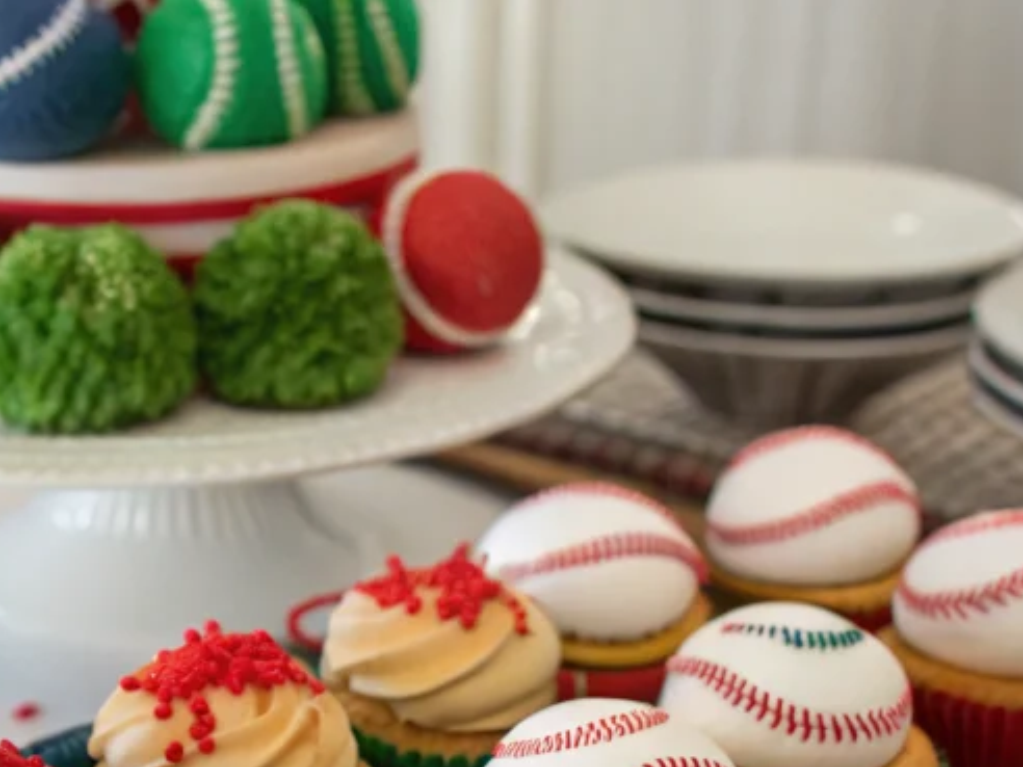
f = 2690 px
Q: Compute the real length of the white stacked plate seen at [797, 273].
A: 159 millimetres.
